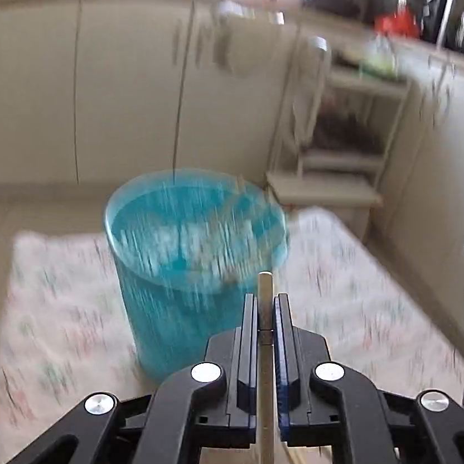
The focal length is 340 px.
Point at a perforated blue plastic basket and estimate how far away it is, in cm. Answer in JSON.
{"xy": [196, 257], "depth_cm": 32.5}
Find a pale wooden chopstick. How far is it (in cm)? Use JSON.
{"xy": [265, 413], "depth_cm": 10.8}
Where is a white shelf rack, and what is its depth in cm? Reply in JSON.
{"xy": [342, 161], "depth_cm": 114.1}
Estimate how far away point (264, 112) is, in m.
1.232
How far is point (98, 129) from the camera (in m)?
1.092
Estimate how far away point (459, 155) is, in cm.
90.8
